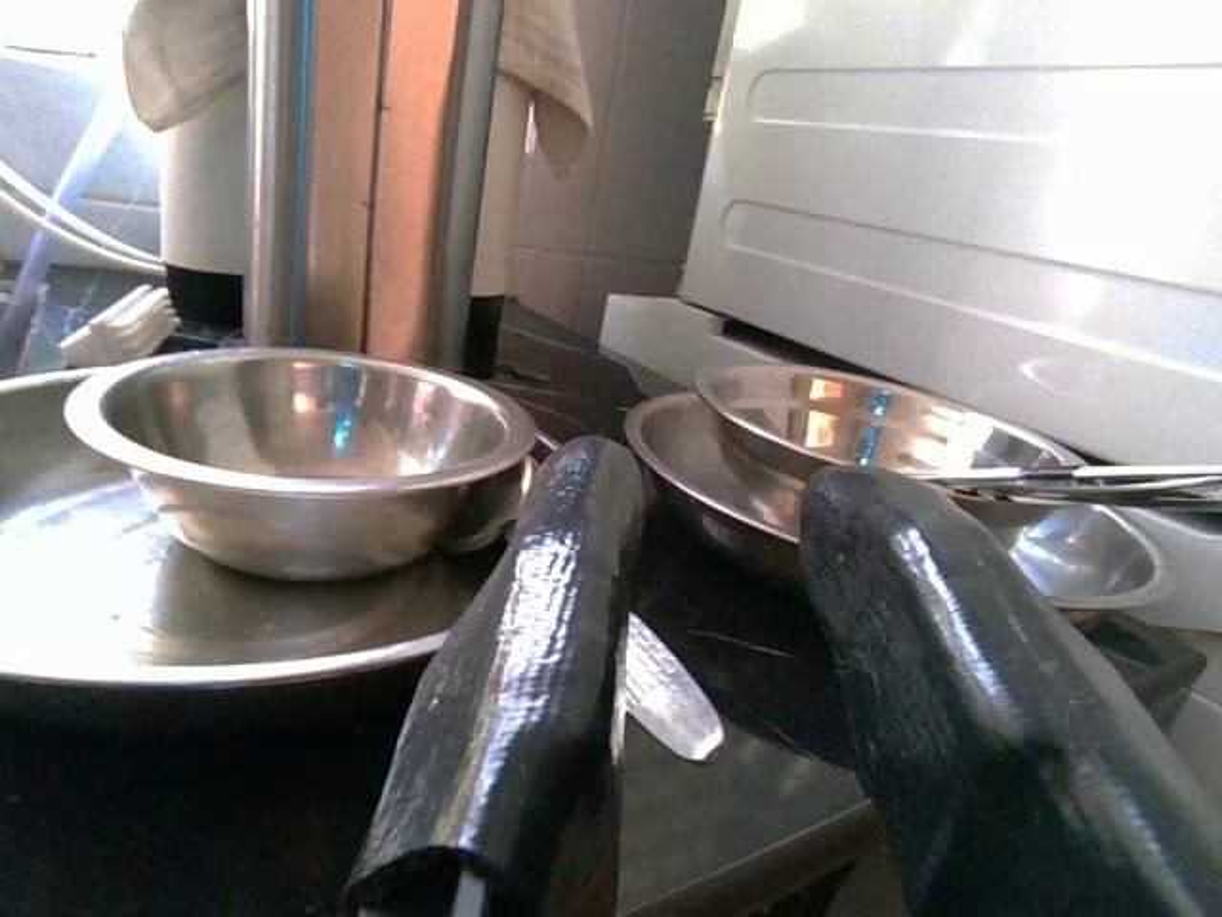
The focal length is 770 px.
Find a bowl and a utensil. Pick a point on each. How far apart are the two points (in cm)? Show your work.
Bowl: pixel (291, 463), depth ≈ 25.4 cm
Utensil: pixel (1083, 554), depth ≈ 29.3 cm
Difference across the image ≈ 28.9 cm
Depth difference = 29.3 − 25.4 = 3.9 cm
Distance = √(difference across the image² + depth difference²) = √(28.9² + 3.9²) = 29.2 cm
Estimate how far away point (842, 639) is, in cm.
8.2
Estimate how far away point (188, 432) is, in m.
0.235
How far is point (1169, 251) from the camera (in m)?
0.334
